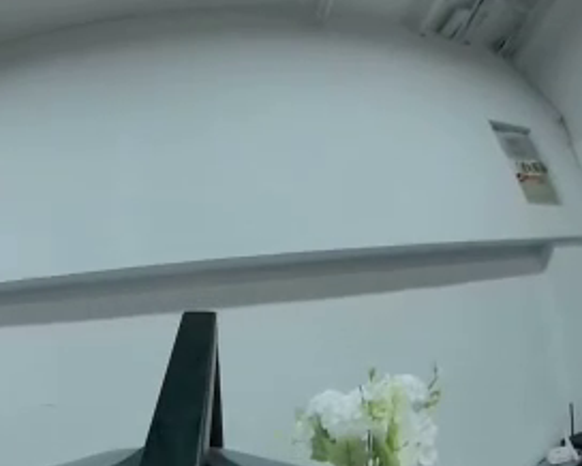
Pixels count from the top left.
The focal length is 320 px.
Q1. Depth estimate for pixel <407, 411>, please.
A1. 279 mm

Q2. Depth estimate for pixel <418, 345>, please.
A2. 1412 mm

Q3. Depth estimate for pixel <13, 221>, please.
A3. 989 mm

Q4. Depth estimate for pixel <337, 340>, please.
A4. 1315 mm

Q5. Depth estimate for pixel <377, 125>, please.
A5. 1661 mm

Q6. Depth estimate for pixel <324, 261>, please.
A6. 1421 mm

